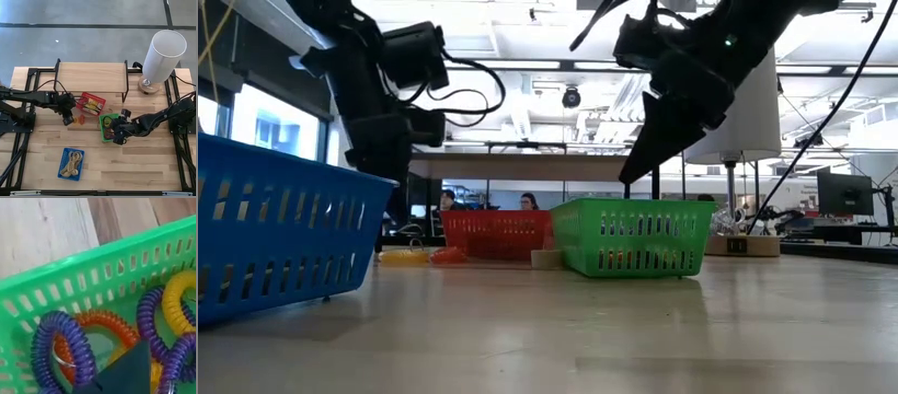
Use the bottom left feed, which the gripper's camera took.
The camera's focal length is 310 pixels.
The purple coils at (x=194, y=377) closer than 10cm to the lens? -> No.
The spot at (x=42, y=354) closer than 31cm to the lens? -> Yes.
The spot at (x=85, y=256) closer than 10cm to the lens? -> No.
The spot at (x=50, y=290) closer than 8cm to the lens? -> No.
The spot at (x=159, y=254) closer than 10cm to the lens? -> No.
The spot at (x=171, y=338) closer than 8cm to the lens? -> No.
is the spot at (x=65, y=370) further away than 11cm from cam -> Yes.
